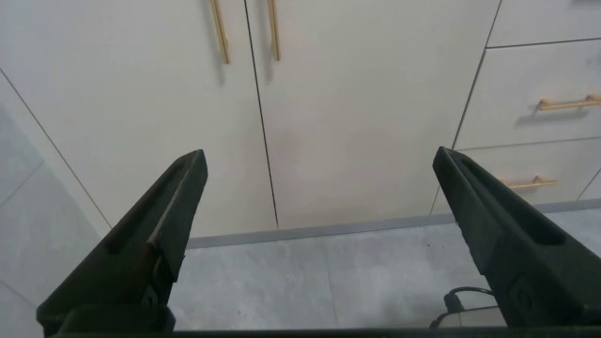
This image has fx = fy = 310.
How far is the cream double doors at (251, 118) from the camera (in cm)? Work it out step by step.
Actual span ≈ 79.1 cm
Opposite edges: (38, 118), (459, 118)
Span in pixels = 459 - 38 = 421 px
Distance = focal length · actual span / span in pixels = 310 · 79.1 / 421 = 58.2 cm
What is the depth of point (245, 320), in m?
0.729
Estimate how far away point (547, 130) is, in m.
0.670
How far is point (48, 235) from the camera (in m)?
0.597
